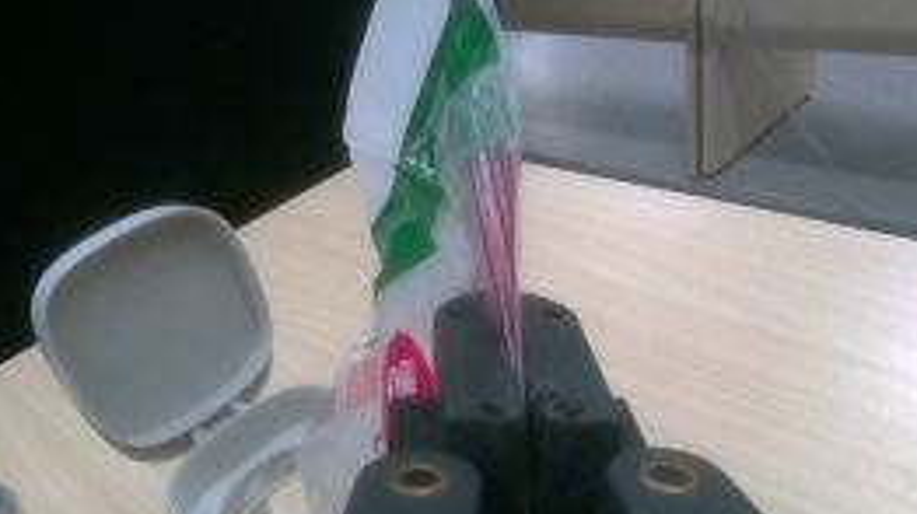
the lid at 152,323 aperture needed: 7.4 centimetres
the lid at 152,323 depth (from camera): 25.6 centimetres
